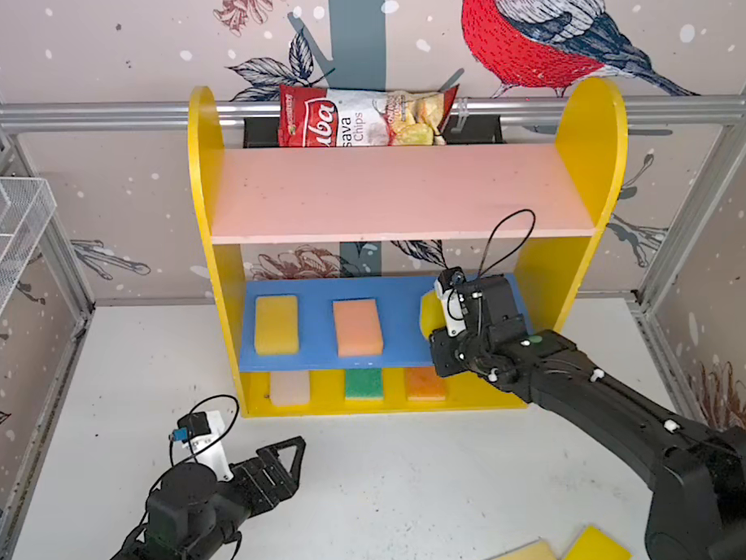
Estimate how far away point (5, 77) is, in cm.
91.6
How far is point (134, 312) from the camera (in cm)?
125.1
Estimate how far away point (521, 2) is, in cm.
85.6
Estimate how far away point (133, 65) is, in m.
0.914
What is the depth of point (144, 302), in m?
1.259
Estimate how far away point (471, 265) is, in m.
1.218
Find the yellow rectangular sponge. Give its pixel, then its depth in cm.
(277, 324), 97.6 cm
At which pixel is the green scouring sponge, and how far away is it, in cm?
(362, 383), 106.7 cm
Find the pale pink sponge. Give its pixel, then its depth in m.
(289, 387), 1.048 m
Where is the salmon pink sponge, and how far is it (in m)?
(358, 325), 0.967 m
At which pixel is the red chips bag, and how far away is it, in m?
(308, 116), 0.877 m
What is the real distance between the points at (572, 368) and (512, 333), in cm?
10.7
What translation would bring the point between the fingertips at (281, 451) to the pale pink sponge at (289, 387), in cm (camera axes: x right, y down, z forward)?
-0.9, -6.9, 25.4
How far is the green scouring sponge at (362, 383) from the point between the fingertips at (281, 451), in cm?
30.9
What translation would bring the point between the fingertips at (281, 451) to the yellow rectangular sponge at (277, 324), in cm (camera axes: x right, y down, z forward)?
-2.4, -17.8, 18.3
